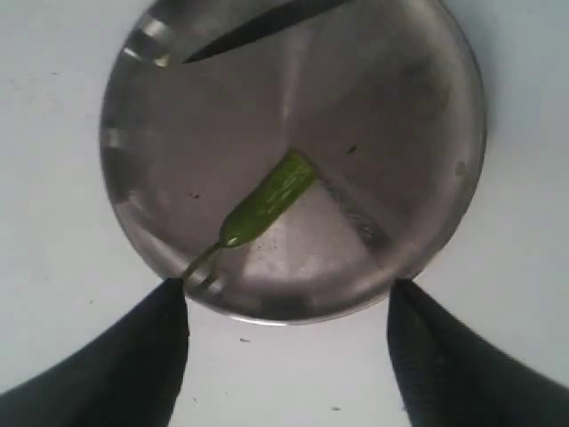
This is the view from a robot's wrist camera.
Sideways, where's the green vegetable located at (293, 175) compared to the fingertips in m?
Right by 0.005 m
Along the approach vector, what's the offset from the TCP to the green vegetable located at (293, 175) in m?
0.170 m
